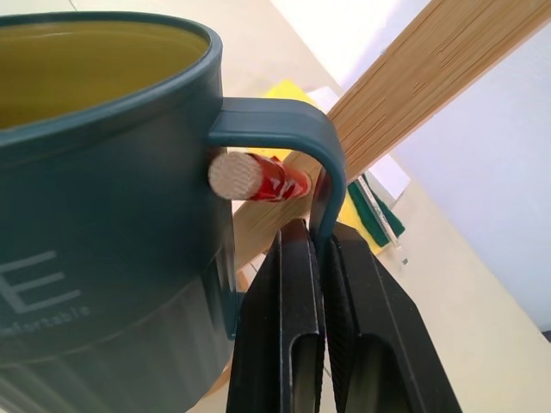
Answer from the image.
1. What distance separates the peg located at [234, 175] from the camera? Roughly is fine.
7 centimetres
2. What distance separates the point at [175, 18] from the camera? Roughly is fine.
9 centimetres
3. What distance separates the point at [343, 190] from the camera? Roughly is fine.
8 centimetres
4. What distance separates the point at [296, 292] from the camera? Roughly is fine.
7 centimetres
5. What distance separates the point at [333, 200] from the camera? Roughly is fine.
8 centimetres
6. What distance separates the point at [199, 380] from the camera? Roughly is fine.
11 centimetres
